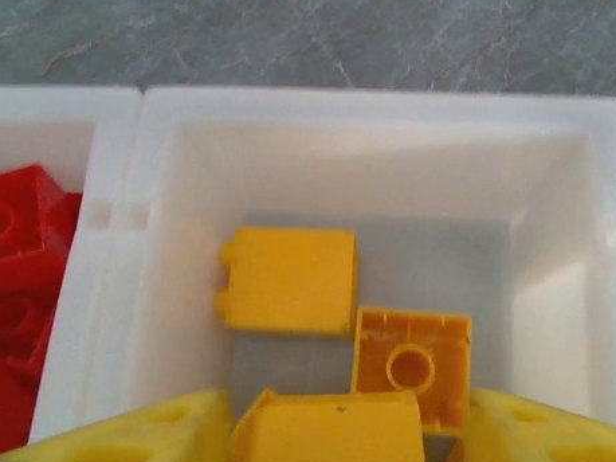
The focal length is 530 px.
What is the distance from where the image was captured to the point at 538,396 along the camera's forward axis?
0.151 m

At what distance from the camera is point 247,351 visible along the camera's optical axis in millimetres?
190

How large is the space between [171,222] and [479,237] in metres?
0.112

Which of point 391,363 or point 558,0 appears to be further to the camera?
point 558,0

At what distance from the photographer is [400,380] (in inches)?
5.59

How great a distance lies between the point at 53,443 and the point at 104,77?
19.6 centimetres

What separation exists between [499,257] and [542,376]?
51mm

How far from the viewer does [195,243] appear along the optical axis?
15.0 centimetres

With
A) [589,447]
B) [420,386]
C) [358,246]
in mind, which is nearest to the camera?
[589,447]

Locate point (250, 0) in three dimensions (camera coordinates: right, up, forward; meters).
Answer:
(-0.026, 0.104, 0.237)

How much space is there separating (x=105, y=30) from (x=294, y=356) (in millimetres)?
171

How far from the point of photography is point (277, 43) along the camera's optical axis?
22.8cm

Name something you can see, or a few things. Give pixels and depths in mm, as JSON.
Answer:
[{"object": "yellow brick", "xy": [332, 457], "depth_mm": 107}]

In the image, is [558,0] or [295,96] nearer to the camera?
[295,96]

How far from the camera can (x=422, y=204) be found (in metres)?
0.174

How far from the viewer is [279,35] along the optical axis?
230 mm

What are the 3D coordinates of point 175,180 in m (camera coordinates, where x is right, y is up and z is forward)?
(-0.033, 0.013, 0.133)

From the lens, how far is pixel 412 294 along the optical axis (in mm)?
189
